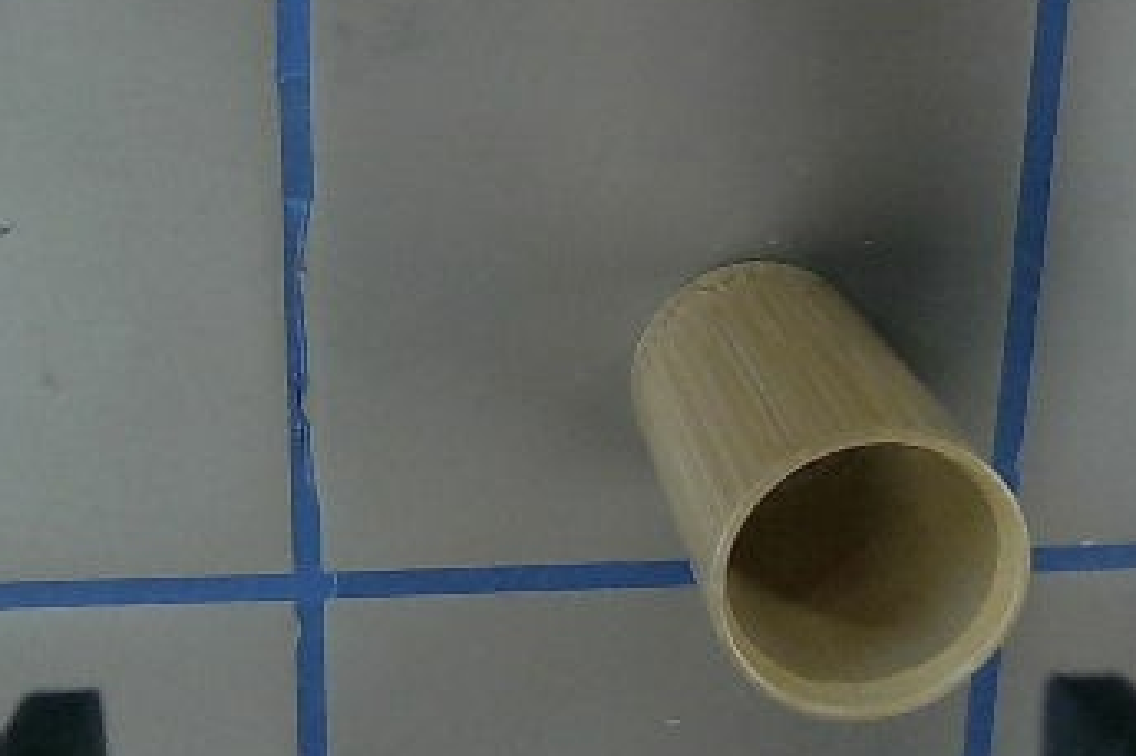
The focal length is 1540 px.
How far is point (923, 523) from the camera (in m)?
0.431
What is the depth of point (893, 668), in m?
0.408
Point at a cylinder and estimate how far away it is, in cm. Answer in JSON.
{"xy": [856, 543], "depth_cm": 45.0}
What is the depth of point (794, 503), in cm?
47.3
